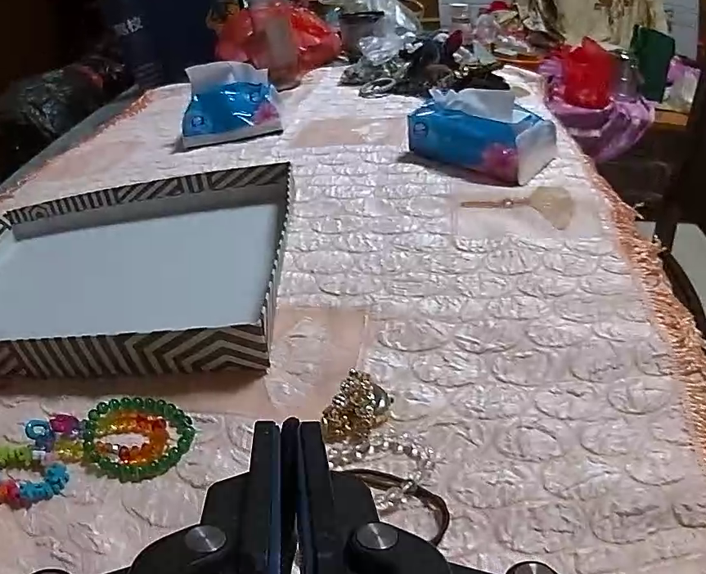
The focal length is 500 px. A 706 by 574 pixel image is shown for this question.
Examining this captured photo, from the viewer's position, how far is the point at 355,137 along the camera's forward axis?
59.0 centimetres

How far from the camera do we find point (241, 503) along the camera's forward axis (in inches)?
3.38

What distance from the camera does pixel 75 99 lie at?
0.994 metres

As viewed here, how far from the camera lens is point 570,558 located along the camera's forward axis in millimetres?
191

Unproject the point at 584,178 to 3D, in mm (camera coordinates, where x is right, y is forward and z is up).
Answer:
(240, 472, 111)

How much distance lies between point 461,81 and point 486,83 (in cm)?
4.0

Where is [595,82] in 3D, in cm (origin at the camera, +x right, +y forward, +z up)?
(90.6, 158.7, 74.0)

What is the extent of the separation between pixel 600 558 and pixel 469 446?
0.091 m

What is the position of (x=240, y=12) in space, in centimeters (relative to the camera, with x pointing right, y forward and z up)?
(-19.0, 82.5, 51.4)

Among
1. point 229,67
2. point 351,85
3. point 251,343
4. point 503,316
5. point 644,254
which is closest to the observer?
point 251,343

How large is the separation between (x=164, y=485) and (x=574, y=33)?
3014 mm

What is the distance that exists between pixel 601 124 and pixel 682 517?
1724mm

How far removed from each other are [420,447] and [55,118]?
1054 mm

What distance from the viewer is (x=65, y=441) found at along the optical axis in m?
0.249

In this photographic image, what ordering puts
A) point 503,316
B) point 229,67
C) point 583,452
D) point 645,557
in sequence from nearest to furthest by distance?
point 645,557
point 583,452
point 503,316
point 229,67

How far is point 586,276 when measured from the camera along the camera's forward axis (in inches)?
13.83

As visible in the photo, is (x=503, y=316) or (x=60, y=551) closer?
(x=60, y=551)

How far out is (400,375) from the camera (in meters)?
0.290

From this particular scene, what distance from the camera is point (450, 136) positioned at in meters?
0.486

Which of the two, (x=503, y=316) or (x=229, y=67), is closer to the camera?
(x=503, y=316)

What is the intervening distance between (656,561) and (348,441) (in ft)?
0.568

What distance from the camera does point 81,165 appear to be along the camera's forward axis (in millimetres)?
639

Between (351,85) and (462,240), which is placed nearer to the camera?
(462,240)
